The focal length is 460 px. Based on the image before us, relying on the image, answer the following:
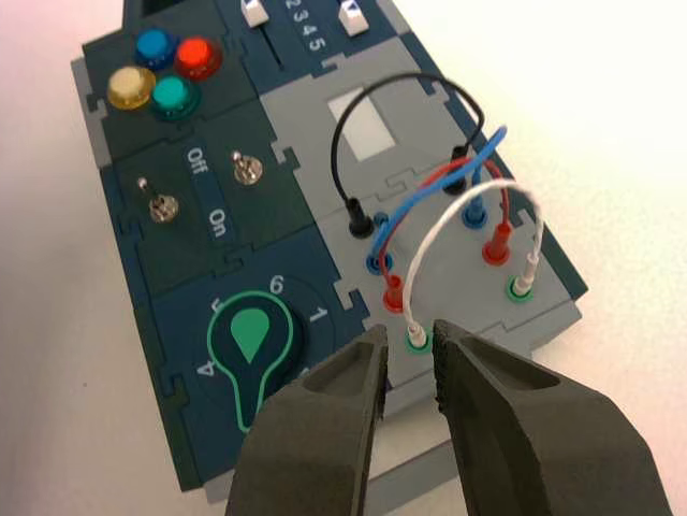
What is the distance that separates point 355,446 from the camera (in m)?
0.071

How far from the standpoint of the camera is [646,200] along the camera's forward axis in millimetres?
313

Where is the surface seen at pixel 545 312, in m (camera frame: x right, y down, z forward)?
(0.099, 0.027, 0.215)

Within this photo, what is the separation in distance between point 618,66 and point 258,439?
416mm

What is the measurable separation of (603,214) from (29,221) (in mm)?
455

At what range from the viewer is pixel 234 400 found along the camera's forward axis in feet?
0.745

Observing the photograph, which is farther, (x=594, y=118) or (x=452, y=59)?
(x=452, y=59)

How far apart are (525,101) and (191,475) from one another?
34.7 centimetres

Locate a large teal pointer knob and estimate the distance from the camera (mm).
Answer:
(250,342), 216 mm

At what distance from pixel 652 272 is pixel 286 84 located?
0.276 m

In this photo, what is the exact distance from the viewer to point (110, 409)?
330mm

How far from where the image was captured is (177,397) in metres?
0.233

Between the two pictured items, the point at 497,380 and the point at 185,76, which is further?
the point at 185,76

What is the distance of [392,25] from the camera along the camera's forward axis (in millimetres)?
296

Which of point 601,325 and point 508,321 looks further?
point 601,325

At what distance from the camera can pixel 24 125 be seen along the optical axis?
1.444 feet

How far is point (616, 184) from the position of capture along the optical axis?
321 mm

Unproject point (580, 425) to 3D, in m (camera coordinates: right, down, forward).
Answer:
(0.039, 0.028, 0.072)

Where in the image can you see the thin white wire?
[447,218]
